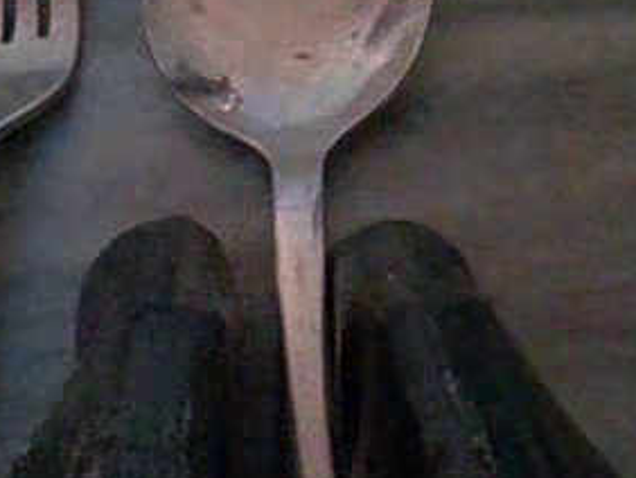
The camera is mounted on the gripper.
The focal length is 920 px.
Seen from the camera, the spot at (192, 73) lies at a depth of 0.127 meters.
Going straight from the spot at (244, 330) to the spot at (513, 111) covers 0.044 meters.
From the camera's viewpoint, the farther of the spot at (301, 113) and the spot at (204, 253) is the spot at (301, 113).
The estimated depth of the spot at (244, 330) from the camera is 0.108 meters.
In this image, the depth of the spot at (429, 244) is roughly 0.103 meters.
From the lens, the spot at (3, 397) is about 0.097 meters away.
